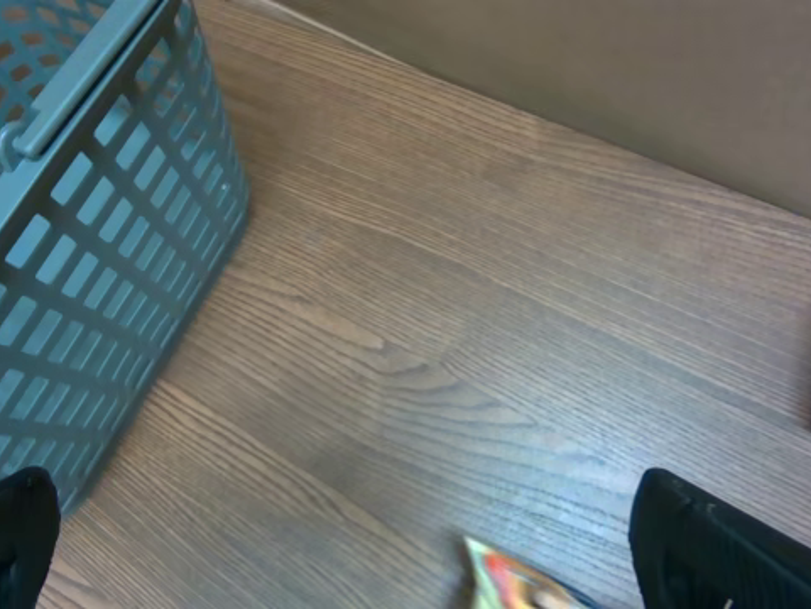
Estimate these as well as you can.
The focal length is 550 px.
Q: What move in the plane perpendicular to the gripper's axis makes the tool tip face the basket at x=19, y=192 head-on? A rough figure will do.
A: 127 millimetres to the left and 17 millimetres up.
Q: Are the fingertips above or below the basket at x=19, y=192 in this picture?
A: In the picture, the fingertips are below the basket at x=19, y=192.
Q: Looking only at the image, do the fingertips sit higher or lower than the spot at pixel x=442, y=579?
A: In the image, the fingertips appear higher than the spot at pixel x=442, y=579.
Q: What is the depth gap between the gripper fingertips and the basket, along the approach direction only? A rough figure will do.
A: It's 148 millimetres.
